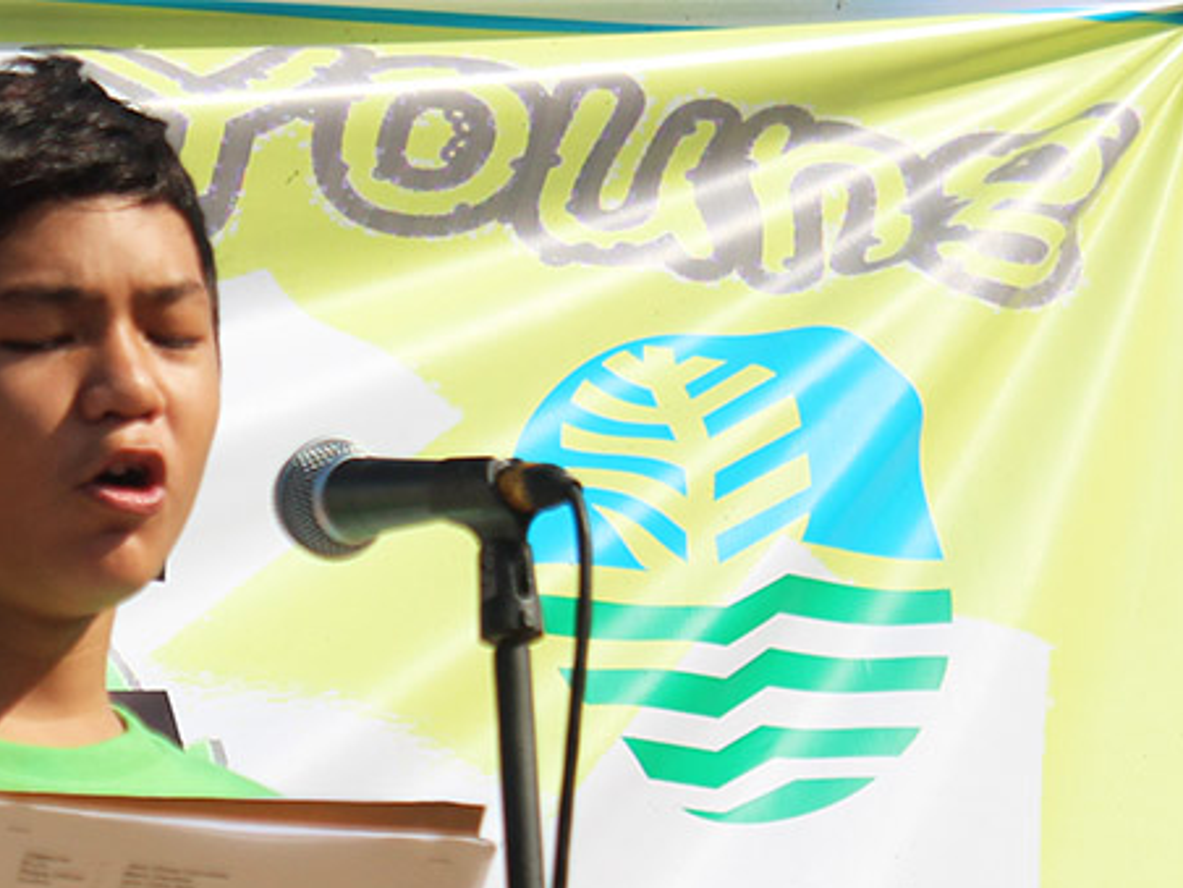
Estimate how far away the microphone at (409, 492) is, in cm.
531.1
